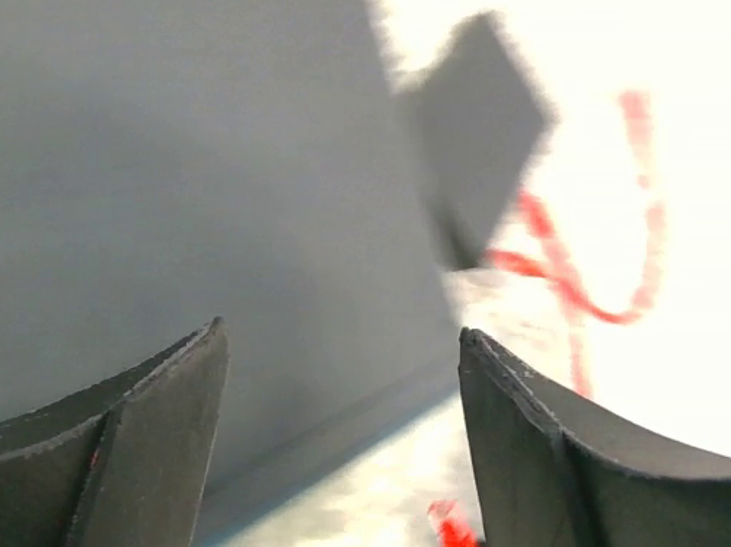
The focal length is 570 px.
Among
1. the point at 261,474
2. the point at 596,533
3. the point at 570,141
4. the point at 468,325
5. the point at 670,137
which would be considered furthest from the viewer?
the point at 670,137

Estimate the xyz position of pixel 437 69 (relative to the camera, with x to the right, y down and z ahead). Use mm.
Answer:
(43, -123, 340)

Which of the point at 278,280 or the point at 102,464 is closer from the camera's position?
the point at 102,464

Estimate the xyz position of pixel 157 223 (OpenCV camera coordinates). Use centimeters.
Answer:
(-7.0, -1.7, 19.2)

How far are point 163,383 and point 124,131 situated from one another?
0.379 feet

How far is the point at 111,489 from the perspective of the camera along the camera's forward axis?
0.083 metres

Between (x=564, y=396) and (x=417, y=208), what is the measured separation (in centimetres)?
19.0

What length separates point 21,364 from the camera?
0.160 meters

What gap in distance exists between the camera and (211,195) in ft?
0.677

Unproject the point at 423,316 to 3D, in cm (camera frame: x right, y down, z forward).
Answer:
(2.7, 2.1, 27.4)

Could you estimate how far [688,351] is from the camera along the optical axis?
2.015ft

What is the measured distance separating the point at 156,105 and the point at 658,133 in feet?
1.998

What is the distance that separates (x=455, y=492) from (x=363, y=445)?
0.126 m

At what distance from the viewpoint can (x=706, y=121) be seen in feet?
2.553

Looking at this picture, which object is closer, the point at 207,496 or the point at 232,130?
the point at 207,496

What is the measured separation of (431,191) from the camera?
0.318m

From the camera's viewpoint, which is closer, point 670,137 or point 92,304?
point 92,304

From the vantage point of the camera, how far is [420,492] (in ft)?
1.044

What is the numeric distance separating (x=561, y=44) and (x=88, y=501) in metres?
0.531

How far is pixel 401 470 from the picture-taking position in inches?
12.23

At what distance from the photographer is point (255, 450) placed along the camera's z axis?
0.676 ft

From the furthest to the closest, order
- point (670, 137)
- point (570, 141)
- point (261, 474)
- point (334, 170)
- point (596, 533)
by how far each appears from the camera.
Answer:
point (670, 137)
point (570, 141)
point (334, 170)
point (261, 474)
point (596, 533)

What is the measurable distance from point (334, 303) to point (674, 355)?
489mm
